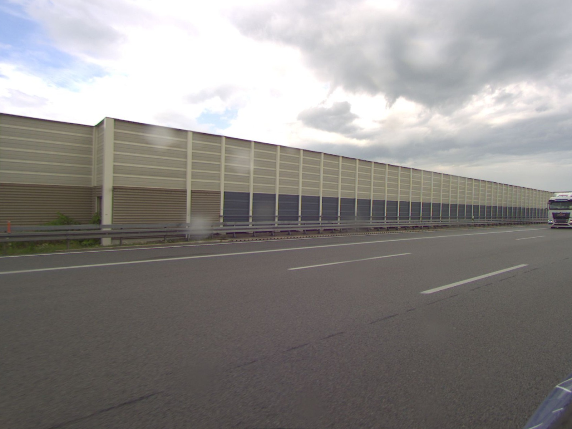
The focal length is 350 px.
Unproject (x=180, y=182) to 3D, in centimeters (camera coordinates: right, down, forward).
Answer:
(-551, -160, 1846)

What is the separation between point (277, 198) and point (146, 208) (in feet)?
26.8

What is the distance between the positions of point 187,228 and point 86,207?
5.54 metres

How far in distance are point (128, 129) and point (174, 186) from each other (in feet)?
11.0

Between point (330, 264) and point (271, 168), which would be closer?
point (330, 264)

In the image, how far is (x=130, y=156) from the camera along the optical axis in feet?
55.2

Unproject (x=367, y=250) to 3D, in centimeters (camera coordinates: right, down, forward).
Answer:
(316, 135, 1376)

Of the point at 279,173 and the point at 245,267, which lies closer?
the point at 245,267

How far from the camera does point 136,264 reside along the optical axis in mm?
10044

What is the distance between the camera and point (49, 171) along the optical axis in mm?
16994

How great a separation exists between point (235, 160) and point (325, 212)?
818 cm

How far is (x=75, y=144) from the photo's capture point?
17702 millimetres

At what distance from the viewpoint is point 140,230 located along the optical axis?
1563cm

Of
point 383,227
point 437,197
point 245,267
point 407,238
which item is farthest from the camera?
point 437,197

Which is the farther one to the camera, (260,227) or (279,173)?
(279,173)

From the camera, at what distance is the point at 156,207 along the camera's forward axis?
1748 cm

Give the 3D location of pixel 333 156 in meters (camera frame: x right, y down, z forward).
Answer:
(3.50, -4.09, 25.94)

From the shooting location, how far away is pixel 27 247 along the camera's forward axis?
555 inches

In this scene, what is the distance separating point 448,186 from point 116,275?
36.5 meters

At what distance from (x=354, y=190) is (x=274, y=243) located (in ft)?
42.7

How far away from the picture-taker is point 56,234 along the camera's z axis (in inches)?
535

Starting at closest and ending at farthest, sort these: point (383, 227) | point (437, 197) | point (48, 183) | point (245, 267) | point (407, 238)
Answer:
point (245, 267), point (48, 183), point (407, 238), point (383, 227), point (437, 197)

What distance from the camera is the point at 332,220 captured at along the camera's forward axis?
24.2m
